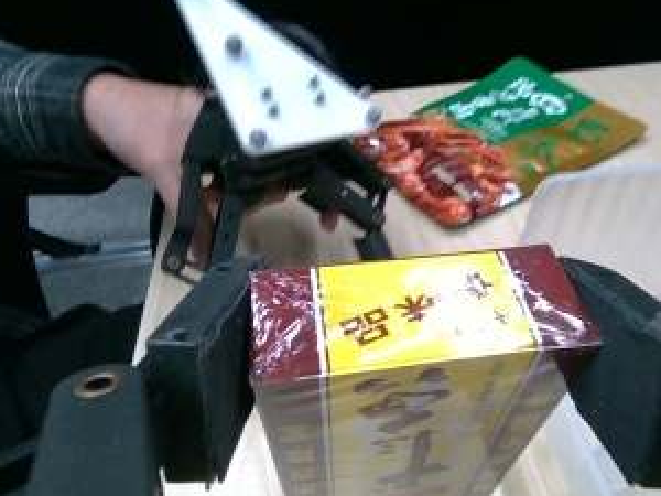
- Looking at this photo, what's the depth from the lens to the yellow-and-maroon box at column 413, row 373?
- about 77 millimetres
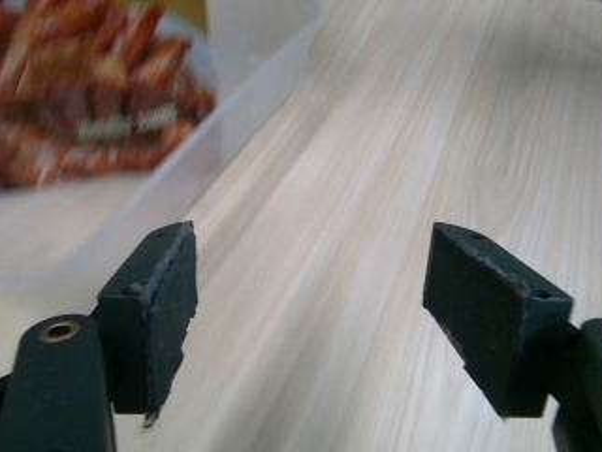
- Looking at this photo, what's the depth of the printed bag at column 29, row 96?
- about 155 millimetres
